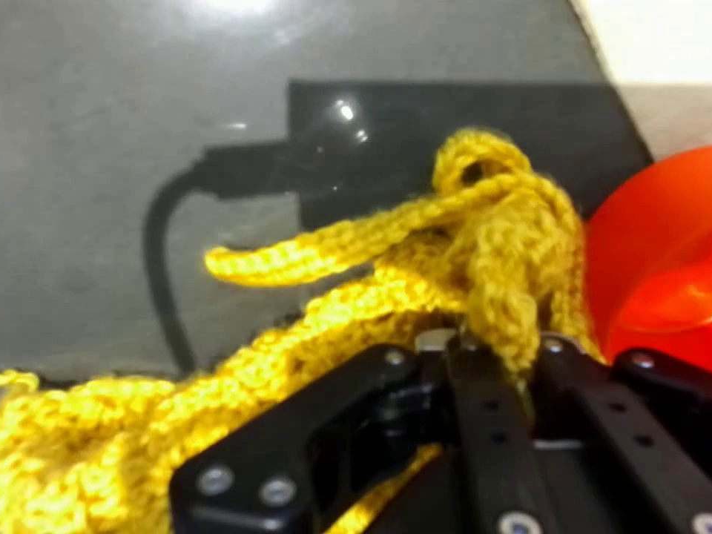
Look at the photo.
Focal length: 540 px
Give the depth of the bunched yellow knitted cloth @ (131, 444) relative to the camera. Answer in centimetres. Measured from the camera, the bunched yellow knitted cloth @ (131, 444) is 15.6 cm away.
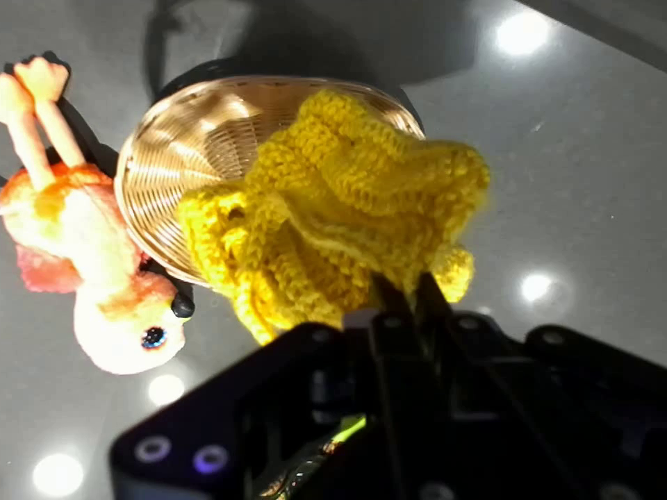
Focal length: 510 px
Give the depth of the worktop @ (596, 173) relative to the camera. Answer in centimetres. Measured from the camera, the worktop @ (596, 173) is 46.0 cm away.
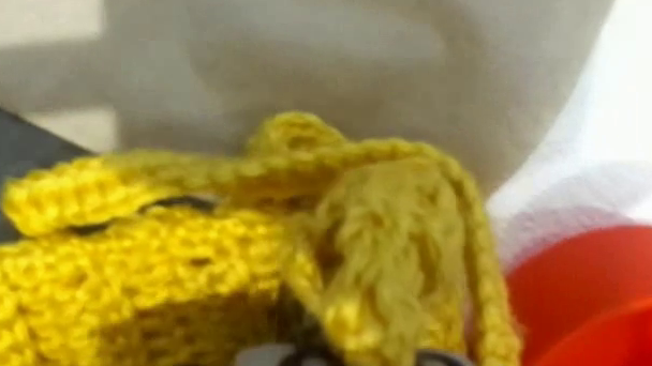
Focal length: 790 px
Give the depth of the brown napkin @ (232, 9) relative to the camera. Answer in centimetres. Measured from the camera, the brown napkin @ (232, 9) is 19.2 cm away.
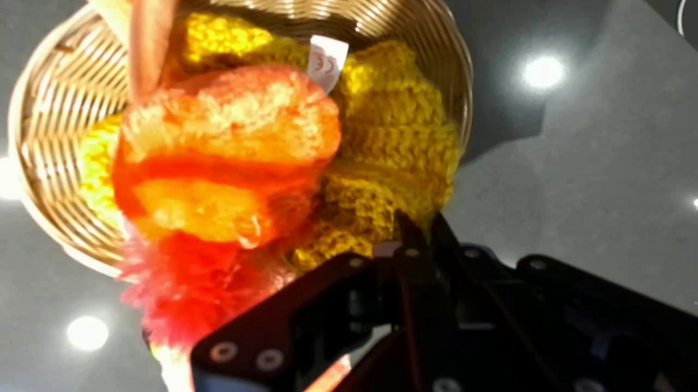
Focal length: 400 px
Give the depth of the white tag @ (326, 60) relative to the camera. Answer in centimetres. Measured from the camera, the white tag @ (326, 60) is 18.9 cm away.
